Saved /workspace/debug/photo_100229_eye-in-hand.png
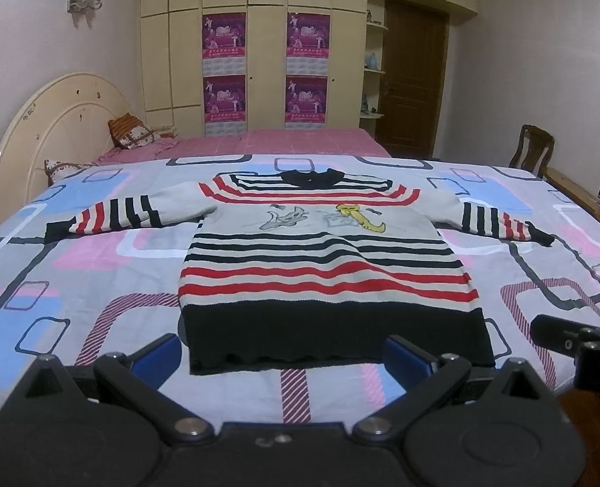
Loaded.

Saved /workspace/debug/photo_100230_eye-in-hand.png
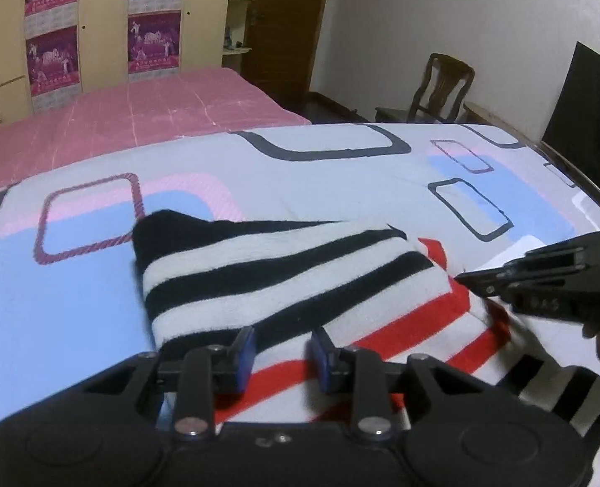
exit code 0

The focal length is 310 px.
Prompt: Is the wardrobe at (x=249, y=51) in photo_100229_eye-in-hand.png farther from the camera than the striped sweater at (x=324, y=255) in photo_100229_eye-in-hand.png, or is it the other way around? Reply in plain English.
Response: The wardrobe, it's more distant.

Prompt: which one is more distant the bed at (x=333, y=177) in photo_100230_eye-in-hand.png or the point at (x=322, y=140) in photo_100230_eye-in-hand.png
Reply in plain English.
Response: The point at (x=322, y=140) in photo_100230_eye-in-hand.png is more distant.

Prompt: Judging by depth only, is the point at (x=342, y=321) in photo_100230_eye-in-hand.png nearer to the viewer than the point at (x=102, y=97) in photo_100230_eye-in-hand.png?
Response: yes

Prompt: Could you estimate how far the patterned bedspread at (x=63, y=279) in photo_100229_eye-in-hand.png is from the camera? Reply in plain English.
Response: Its depth is about 37.2 centimetres.

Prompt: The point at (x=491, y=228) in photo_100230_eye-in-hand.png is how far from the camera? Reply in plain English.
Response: The depth is 32.6 centimetres.

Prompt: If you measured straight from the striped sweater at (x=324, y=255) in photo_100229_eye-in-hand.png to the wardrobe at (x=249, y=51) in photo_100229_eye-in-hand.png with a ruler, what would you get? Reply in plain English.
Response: Around 265.2 centimetres, point to point.

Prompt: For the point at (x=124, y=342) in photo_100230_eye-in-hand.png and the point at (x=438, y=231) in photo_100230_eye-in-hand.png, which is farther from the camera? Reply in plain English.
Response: Farther: the point at (x=438, y=231) in photo_100230_eye-in-hand.png

